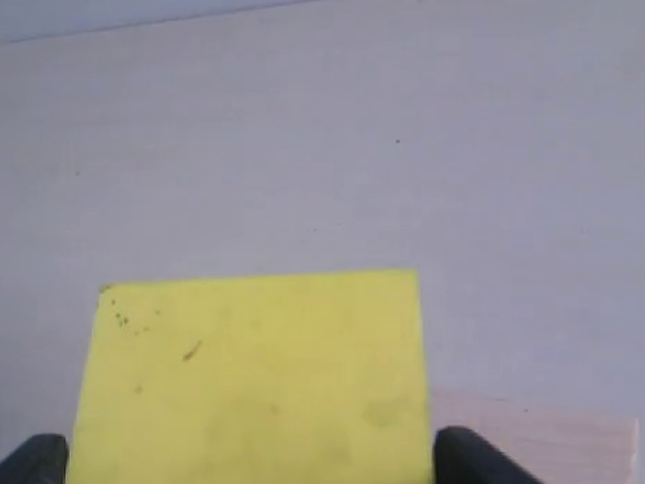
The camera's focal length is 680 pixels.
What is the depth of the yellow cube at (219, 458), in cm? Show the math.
Physical span ~ 5.8 cm
Edges: (70, 458), (431, 458)
Span in pixels = 431 - 70 = 361 px
Depth = focal length * physical span / span in pixels = 680 * 5.8 / 361 = 10.9 cm
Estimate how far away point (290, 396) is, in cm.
11.2
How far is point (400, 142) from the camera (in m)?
0.403
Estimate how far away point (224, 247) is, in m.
0.424
